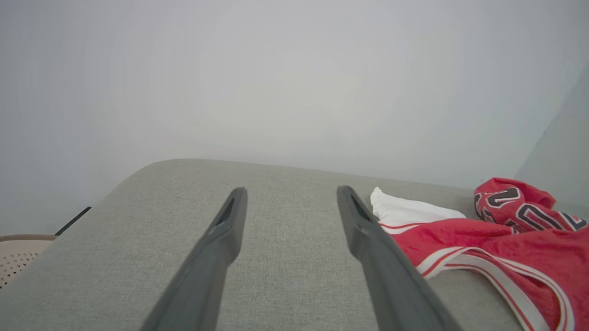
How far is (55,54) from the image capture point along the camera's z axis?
0.478 meters

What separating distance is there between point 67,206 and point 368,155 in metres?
0.908

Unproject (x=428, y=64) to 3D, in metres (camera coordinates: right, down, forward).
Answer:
(0.317, -0.227, 0.524)

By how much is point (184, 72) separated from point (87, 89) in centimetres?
24.2

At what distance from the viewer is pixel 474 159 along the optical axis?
0.645 metres

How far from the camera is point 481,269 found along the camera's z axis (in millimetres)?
250

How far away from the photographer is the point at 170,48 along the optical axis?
0.486 meters

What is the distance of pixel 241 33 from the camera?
0.481 meters

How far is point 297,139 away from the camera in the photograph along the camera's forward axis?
59.4 centimetres

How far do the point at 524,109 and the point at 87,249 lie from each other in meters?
0.958

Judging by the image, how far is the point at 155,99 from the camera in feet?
1.755

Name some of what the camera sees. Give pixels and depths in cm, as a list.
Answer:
- garment [497, 243]: 25.5 cm

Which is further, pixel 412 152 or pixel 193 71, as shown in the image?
pixel 412 152

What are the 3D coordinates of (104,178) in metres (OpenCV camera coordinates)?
(-0.533, 0.050, 0.626)

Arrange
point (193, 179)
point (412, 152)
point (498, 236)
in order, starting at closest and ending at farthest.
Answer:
point (498, 236) → point (193, 179) → point (412, 152)

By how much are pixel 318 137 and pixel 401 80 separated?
0.240 meters

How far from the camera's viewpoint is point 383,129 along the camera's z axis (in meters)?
0.593

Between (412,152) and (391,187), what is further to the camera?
(412,152)
